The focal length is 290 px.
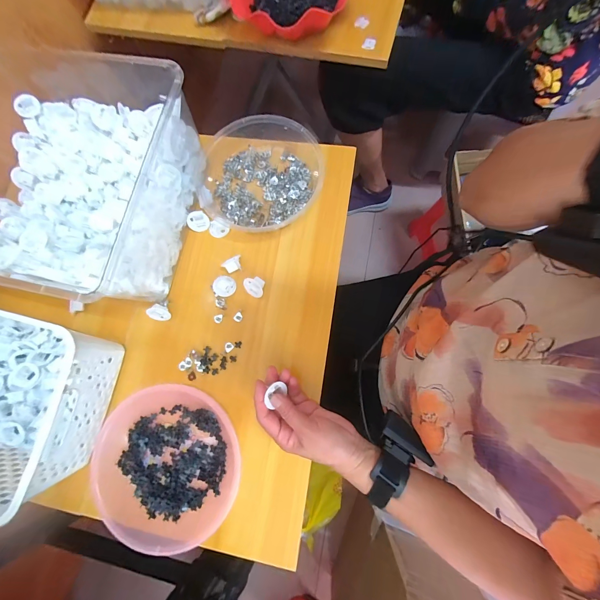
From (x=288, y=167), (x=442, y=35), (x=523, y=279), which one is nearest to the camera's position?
(x=523, y=279)

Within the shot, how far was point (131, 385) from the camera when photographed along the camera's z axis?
0.41 metres

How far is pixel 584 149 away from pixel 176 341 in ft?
1.51

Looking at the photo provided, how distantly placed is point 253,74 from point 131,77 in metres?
0.67

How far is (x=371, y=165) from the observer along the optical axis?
0.77 metres

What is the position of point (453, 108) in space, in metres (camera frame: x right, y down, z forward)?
(0.337, -0.421, 0.629)

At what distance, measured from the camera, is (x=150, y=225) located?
1.312 feet

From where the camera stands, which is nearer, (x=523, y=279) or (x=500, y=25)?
(x=523, y=279)

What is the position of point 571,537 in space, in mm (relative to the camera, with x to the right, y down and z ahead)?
(168, 147, 177)

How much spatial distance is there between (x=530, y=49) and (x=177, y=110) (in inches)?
23.55

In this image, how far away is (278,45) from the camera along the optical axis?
0.50 metres

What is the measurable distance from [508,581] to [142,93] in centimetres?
68.6

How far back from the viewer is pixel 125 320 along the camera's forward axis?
439mm

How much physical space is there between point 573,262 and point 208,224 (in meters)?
0.42

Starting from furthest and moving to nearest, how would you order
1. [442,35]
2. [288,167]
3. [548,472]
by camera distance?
[442,35] → [288,167] → [548,472]

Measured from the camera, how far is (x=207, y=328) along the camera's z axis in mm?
422

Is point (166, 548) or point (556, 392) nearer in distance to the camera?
point (556, 392)

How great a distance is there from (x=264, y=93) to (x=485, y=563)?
123.6 cm

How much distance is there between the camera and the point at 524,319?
0.775 ft

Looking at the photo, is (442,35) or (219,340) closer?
(219,340)

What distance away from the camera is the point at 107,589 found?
0.79 meters

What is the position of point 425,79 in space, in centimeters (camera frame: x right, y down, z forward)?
(25.5, -44.8, 58.2)

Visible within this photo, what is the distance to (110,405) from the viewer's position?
405 millimetres
